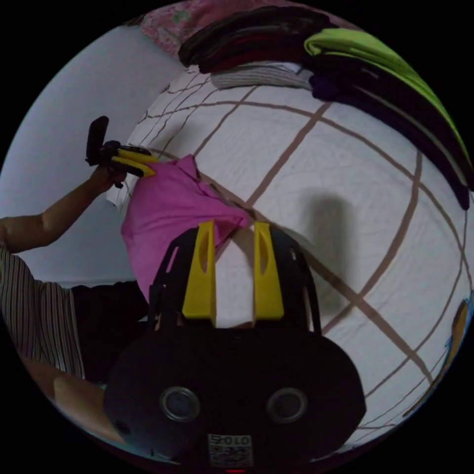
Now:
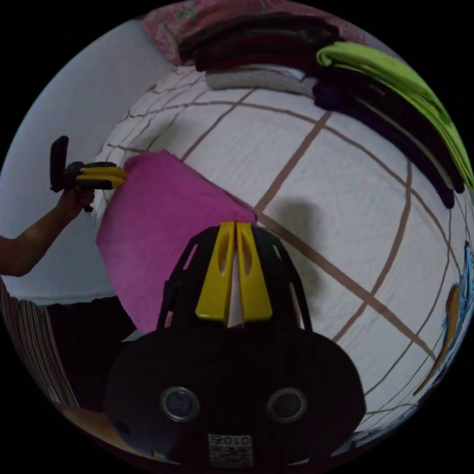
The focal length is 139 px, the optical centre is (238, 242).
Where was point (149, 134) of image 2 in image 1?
[165, 134]
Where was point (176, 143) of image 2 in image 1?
[186, 144]
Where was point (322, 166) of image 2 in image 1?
[313, 160]
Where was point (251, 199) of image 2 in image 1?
[243, 195]
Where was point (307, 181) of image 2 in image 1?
[296, 176]
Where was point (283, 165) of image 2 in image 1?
[275, 161]
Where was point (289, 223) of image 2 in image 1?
[275, 217]
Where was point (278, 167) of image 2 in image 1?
[269, 163]
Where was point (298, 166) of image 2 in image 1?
[289, 162]
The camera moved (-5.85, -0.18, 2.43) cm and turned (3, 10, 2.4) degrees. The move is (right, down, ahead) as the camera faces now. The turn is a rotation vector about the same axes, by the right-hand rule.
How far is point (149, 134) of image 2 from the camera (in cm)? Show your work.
In image 1: (165, 134)
Lens distortion: too large to triangulate
Depth by eye: about 38.6 cm
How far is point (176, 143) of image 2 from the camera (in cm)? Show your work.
In image 1: (186, 144)
Lens distortion: too large to triangulate
Depth by eye: about 31.2 cm
